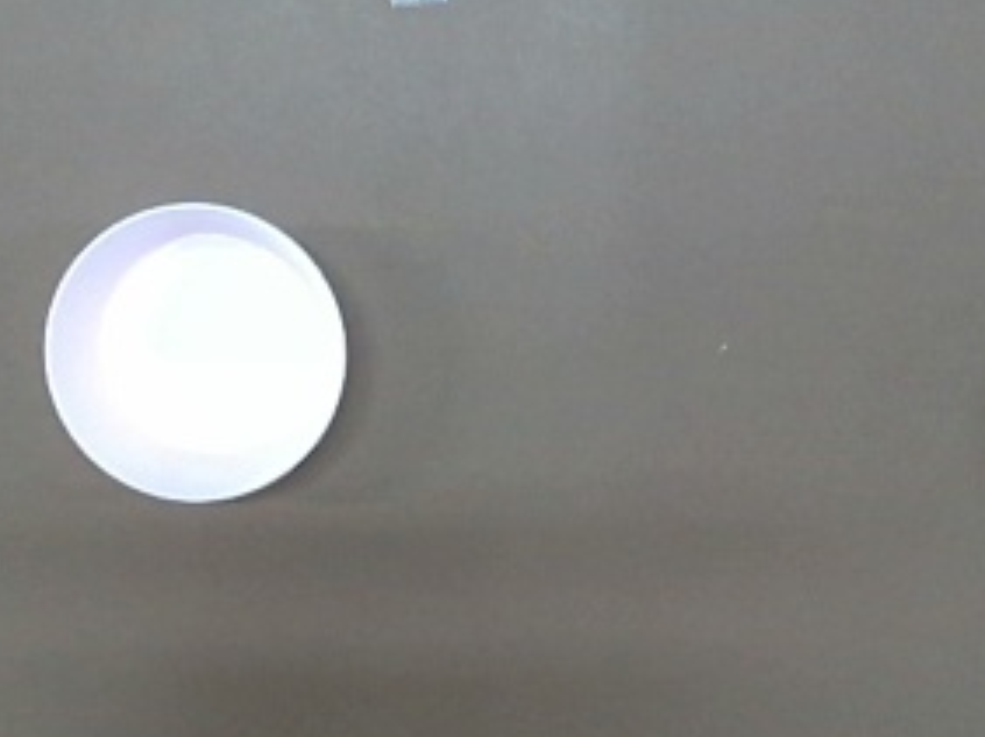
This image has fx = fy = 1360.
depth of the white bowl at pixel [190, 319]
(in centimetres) 55.9
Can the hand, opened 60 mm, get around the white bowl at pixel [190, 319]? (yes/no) No
